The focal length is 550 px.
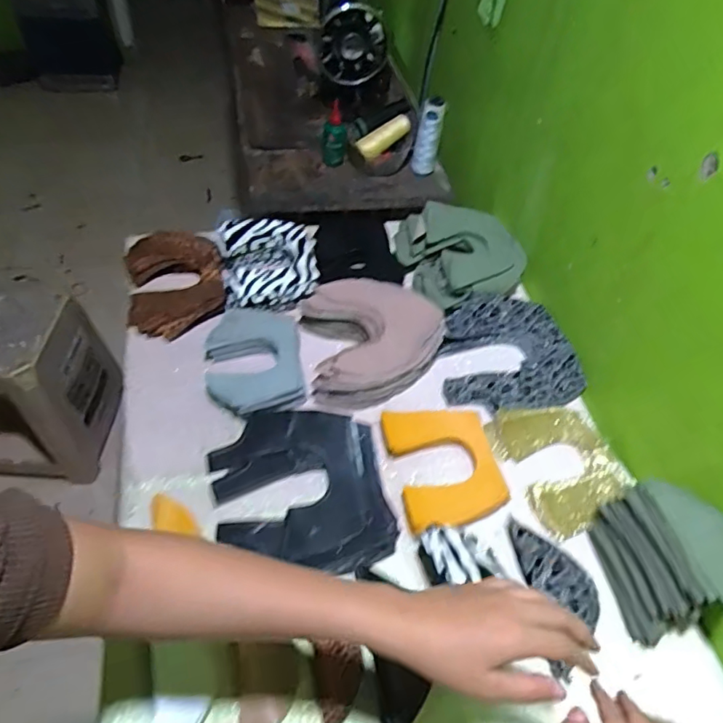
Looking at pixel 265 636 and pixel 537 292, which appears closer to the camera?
pixel 265 636

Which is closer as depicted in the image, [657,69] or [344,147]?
[657,69]

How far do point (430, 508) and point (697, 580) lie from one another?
0.867 ft

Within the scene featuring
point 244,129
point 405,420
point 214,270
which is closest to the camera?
point 405,420

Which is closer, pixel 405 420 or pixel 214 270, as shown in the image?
pixel 405 420

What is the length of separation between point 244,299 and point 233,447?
0.719 feet

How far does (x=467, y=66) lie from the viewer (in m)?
1.046

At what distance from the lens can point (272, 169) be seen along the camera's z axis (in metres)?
1.061

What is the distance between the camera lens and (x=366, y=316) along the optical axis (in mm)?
746

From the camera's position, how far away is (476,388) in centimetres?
72.9

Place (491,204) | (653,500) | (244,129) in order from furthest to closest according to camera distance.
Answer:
(244,129) > (491,204) > (653,500)

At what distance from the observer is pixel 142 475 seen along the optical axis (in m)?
0.633

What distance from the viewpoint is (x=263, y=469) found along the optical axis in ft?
2.122

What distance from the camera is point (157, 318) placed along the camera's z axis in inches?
29.94

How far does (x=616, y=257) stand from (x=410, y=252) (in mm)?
302

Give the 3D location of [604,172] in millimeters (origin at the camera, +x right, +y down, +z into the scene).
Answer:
(299, -233, 680)

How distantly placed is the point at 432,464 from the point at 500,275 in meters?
0.310

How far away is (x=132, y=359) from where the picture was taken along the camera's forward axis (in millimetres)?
755

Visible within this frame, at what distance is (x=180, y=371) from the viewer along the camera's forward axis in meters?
0.747

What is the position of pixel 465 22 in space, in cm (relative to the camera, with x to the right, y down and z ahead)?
(19.8, -64.4, 104.7)

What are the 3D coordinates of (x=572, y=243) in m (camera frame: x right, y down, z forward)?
(0.287, -0.161, 0.751)

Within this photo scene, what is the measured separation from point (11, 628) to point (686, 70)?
70.5cm

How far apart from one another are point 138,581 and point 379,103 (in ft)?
3.309
